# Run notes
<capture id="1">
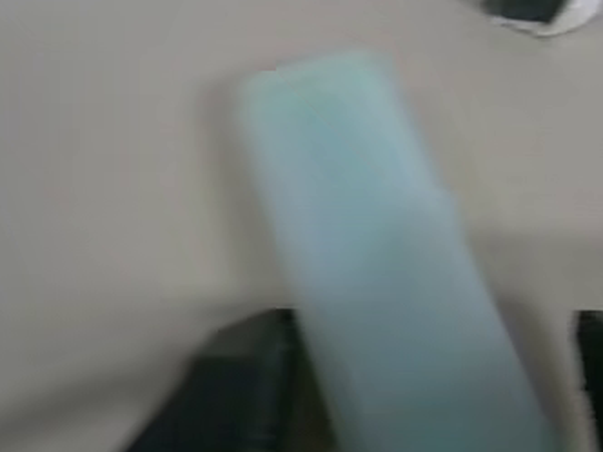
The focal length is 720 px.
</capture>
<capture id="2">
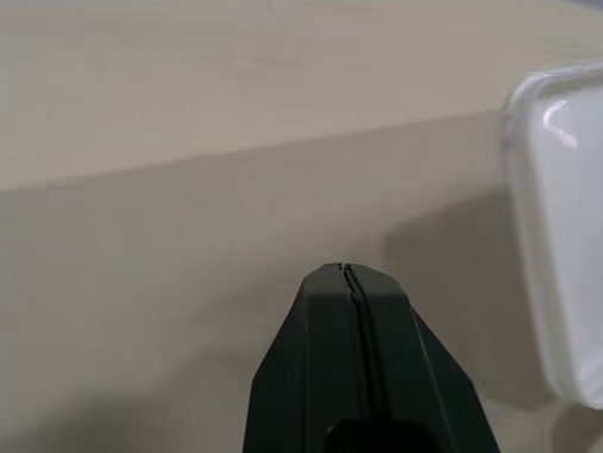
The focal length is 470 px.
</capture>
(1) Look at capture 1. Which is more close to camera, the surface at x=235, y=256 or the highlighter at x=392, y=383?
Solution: The highlighter at x=392, y=383
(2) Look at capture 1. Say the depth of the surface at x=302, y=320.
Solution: 102 mm
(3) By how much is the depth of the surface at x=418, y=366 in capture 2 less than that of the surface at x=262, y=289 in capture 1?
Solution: 48 mm
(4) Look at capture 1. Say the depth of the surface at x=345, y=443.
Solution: 91 mm
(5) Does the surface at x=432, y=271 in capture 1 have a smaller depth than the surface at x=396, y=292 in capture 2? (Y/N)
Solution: N
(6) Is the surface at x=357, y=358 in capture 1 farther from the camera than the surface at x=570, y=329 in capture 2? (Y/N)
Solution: N
